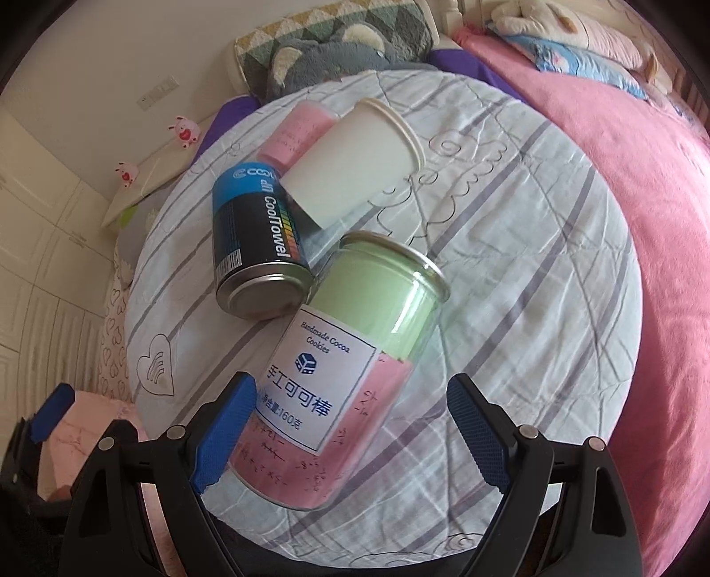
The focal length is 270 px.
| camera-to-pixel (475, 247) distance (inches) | 6.7 |
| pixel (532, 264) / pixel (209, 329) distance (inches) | 9.9 |
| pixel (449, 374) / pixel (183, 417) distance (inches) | 8.3 |
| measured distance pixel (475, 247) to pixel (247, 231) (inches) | 5.9 |
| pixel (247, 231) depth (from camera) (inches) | 6.1 |
